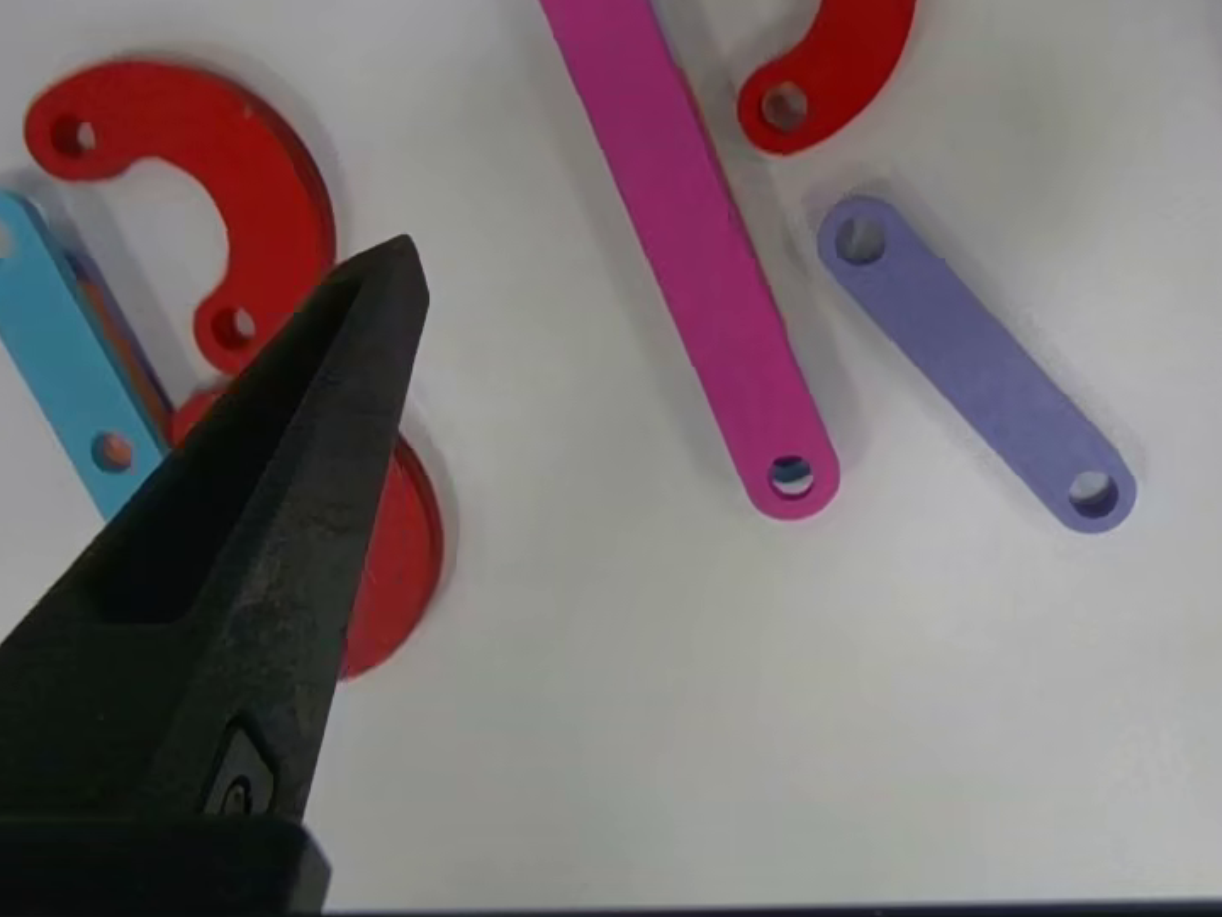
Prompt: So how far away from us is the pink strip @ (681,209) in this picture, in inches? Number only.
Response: 8.5

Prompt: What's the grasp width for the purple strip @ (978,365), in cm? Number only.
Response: 1.9

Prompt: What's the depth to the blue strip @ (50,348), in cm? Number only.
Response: 22.9

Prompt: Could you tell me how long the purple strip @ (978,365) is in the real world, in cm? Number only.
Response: 8.8

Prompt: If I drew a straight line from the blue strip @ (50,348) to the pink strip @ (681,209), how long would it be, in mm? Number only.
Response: 138

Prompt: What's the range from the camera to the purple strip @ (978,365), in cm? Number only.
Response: 22.3

